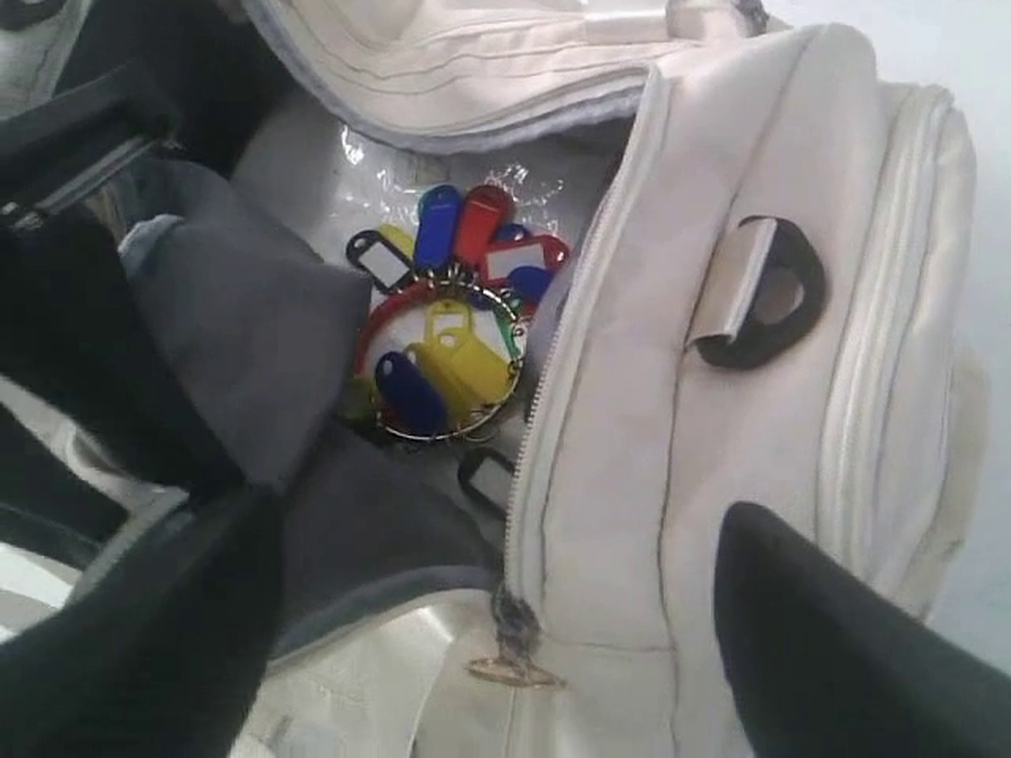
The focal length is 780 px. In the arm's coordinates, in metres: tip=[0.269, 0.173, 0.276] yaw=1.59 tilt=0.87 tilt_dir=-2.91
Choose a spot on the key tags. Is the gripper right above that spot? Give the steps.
Key tags: at (451, 316)
Where the gripper would land: (573, 629)
Offset right in the picture ≈ -0.071 m
Offset up in the picture ≈ 0.161 m
Picture right, in the arm's axes = (cos(yaw), sin(yaw)) = (cos(1.59), sin(1.59)) = (-0.019, 1.000)
Picture up, in the arm's axes = (-sin(yaw), cos(yaw)) = (-1.000, -0.019)
Move = offset right × picture right + offset up × picture up = -0.071 × (-0.019, 1.000) + 0.161 × (-1.000, -0.019) = (-0.160, -0.074) m
Goal = tip + move = (0.269, 0.173) + (-0.160, -0.074) = (0.109, 0.099) m
Distance to move = √((-0.160)² + (-0.074)²) = 0.176 m
Lined up (within 0.02 m)? 0.176 ≥ 0.02, so no
